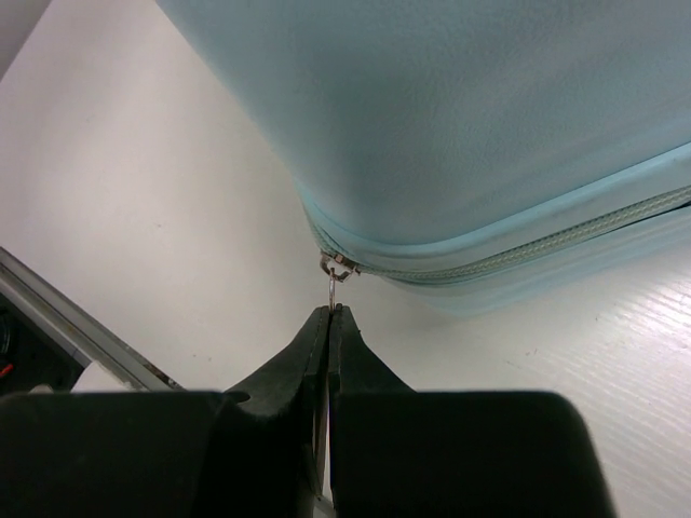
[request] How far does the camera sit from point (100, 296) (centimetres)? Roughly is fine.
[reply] 35
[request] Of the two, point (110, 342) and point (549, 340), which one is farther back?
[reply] point (110, 342)
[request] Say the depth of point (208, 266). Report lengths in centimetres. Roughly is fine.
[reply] 32
